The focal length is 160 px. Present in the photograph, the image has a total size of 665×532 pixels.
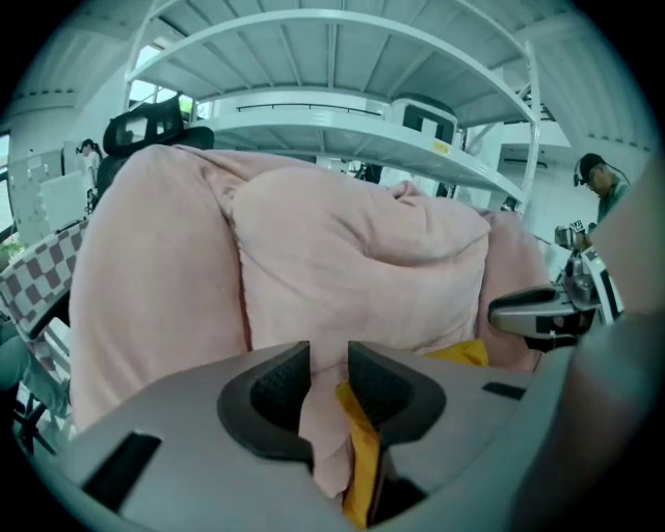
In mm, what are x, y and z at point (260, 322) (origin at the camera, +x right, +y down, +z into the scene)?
(-65, 51, 133)

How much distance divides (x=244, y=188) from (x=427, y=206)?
18.6cm

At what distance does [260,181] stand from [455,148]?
59.8 cm

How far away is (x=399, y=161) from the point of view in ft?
2.382

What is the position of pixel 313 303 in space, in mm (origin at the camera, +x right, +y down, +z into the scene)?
(-15, 31, 128)

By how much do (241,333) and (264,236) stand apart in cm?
9.0

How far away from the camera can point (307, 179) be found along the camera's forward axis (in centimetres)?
12.3

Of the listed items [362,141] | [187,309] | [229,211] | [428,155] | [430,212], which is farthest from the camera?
[362,141]

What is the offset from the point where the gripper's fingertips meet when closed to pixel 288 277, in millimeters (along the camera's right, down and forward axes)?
(-42, -44, 12)

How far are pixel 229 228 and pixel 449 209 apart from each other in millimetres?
239

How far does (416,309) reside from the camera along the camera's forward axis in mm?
150

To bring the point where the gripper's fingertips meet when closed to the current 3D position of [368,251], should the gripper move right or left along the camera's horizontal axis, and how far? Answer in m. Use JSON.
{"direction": "right", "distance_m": 0.025}

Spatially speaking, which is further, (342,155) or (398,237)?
(342,155)

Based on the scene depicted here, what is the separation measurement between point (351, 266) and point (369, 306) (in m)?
0.041

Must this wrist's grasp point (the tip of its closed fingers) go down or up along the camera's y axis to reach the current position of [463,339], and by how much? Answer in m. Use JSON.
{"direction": "down", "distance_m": 0.061}

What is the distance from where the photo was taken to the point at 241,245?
122 millimetres

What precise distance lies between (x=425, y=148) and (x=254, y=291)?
0.567 meters

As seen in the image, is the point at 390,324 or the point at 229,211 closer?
the point at 229,211

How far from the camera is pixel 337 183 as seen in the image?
0.128 metres

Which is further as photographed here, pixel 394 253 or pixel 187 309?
pixel 394 253

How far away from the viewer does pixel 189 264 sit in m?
0.092

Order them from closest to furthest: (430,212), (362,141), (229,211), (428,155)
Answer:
1. (229,211)
2. (430,212)
3. (428,155)
4. (362,141)

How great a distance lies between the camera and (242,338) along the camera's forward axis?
0.127 m

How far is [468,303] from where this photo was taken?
17.5 cm

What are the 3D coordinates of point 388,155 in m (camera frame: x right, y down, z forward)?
(0.276, -0.540, 0.645)

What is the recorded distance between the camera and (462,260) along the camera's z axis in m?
0.161

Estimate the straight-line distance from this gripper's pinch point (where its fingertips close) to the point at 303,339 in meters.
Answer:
0.044
